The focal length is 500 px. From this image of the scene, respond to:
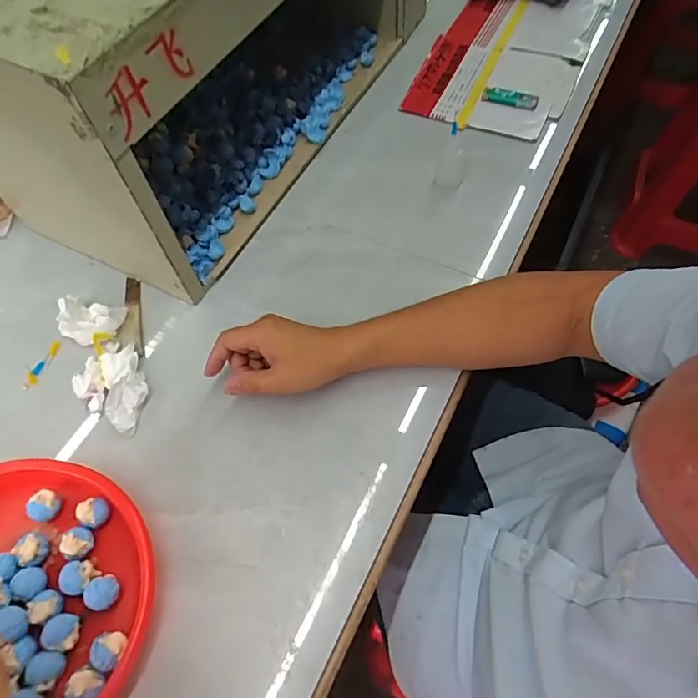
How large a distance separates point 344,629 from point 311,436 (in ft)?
0.571

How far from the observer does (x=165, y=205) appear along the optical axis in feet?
2.029

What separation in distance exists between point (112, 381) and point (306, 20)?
2.253ft

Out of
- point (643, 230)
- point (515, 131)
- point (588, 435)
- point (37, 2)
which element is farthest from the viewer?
point (643, 230)

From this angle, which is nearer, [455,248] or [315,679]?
[315,679]

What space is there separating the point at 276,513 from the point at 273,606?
0.258 ft

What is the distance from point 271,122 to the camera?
695 mm

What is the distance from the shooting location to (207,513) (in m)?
0.479

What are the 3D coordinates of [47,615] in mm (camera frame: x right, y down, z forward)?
(-254, 224, 420)

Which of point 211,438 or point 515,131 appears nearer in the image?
point 211,438

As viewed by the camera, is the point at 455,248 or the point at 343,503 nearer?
the point at 343,503

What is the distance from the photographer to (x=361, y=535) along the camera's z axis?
0.463 m

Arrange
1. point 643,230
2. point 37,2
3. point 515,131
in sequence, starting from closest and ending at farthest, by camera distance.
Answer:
point 37,2
point 515,131
point 643,230

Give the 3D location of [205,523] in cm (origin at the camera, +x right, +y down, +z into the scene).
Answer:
(-13.6, 16.6, 47.4)

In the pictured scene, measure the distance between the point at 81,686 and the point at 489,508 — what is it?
1.353 ft

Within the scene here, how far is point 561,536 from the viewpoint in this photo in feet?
1.425

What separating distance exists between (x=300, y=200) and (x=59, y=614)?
1.679 feet

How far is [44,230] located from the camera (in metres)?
0.657

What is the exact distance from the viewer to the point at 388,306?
59.2 cm

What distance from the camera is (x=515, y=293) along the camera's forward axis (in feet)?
1.605

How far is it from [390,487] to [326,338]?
0.157 m

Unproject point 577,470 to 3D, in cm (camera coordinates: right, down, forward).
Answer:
(27.1, 14.4, 59.2)

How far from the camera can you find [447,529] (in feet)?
1.896
